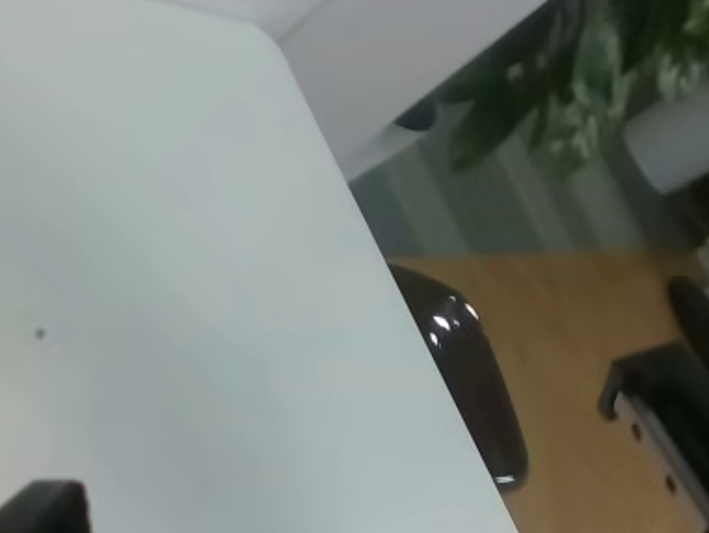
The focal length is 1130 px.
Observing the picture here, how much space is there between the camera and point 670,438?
25.3cm

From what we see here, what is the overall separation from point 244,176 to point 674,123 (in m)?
3.88

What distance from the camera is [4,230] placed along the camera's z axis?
499 millimetres

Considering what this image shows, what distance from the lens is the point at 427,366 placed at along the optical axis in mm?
707

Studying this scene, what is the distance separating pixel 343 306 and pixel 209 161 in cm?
11.6

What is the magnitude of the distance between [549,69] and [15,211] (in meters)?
1.32

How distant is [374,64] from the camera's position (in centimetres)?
104.9

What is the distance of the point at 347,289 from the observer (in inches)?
26.71

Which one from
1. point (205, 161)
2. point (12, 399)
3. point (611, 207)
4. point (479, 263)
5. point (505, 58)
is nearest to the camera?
point (12, 399)

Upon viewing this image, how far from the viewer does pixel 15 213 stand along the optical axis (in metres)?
0.51

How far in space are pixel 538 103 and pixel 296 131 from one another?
107.3 cm

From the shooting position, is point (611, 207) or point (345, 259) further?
point (611, 207)

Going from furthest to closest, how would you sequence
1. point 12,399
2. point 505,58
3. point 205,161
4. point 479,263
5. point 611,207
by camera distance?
point 611,207, point 479,263, point 505,58, point 205,161, point 12,399

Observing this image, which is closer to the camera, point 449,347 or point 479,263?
point 449,347

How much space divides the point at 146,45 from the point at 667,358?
17.85 inches

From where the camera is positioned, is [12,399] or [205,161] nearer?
[12,399]

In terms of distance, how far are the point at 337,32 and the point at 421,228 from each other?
165.3cm

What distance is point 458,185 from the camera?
2.83 m

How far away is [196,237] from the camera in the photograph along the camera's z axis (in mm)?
594

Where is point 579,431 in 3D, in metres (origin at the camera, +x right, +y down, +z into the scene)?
(0.530, 0.388, 2.643)

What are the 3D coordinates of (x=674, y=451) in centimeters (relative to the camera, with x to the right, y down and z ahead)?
(7.2, 4.1, 25.1)

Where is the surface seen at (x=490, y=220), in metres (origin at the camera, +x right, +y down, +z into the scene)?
(0.346, -0.116, 2.863)

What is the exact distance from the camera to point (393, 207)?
2536 millimetres
